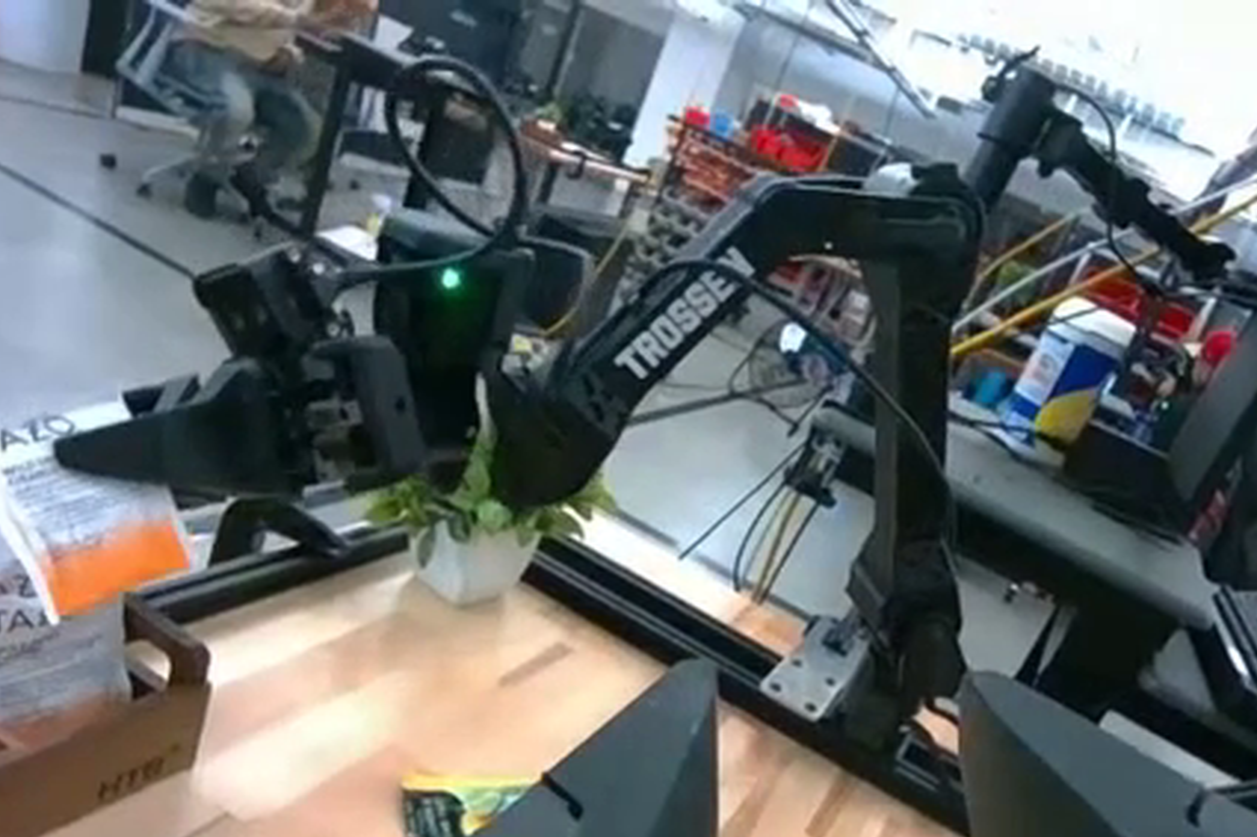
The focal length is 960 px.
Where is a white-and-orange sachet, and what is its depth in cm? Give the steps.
Position in the image: (78, 519)
Edges: (29, 417), (116, 595)
Apparent span = √((116 - 29)² + (595 - 417)²) = 198 px
Physical span ≈ 7.5 cm
Distance from the camera = focal length × physical span / apparent span = 960 × 7.5 / 198 = 36.4 cm
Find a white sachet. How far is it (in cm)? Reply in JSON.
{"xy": [4, 640], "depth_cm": 39.0}
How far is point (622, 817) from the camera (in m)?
0.069
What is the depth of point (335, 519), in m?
0.675
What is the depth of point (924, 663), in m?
0.661
